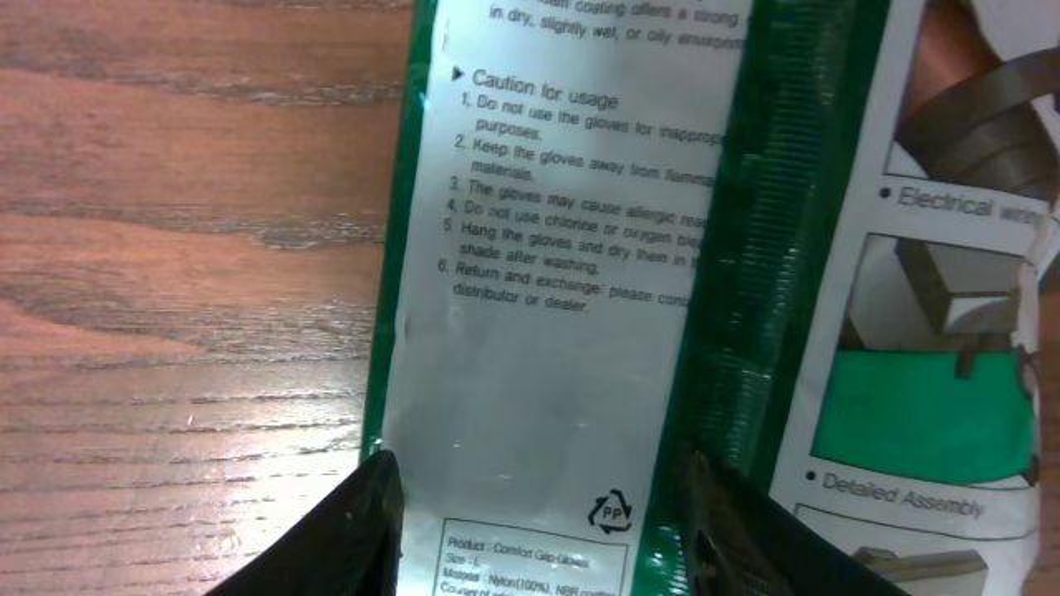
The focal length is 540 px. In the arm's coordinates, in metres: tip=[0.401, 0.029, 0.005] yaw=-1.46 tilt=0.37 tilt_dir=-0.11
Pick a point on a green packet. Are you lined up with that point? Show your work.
Green packet: pixel (547, 333)
Where the gripper would land: (523, 492)
Error right in the image ≈ 0.004 m
Error up in the image ≈ 0.028 m
Image right, in the arm's axes = (cos(yaw), sin(yaw)) = (cos(-1.46), sin(-1.46)) = (0.111, -0.994)
Image up, in the arm's axes = (-sin(yaw), cos(yaw)) = (0.994, 0.111)
Move = error right × image right + error up × image up = 0.004 × (0.111, -0.994) + 0.028 × (0.994, 0.111) = (0.028, -0.001) m
Goal = tip + move = (0.401, 0.029) + (0.028, -0.001) = (0.429, 0.028) m
Distance to move = √(0.028² + (-0.001)²) = 0.028 m
Lined up (within 0.02 m)? 0.028 ≥ 0.02, so no
